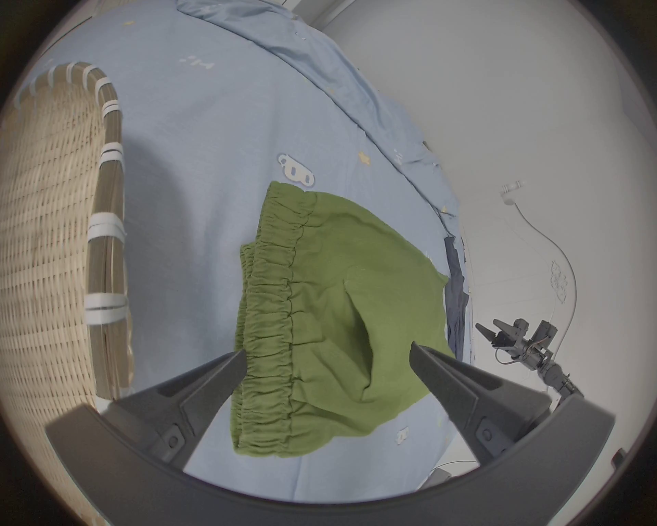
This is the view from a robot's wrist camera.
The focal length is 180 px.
The surface at (x=306, y=346) sits 10.9 cm from the camera.
The image puts the surface at (x=258, y=126) at a depth of 16.6 cm.
The image puts the surface at (x=219, y=328) at a depth of 11.0 cm.
Seen from the camera, the surface at (x=267, y=378) lies at a depth of 8.9 cm.
The depth of the surface at (x=214, y=200) is 12.5 cm.
In camera coordinates, the surface at (x=253, y=222) has a depth of 14.5 cm.
In this image, the depth of the surface at (x=309, y=146) is roughly 21.7 cm.
Taking depth into account, the surface at (x=267, y=378) and the surface at (x=309, y=146) are 26.1 cm apart.
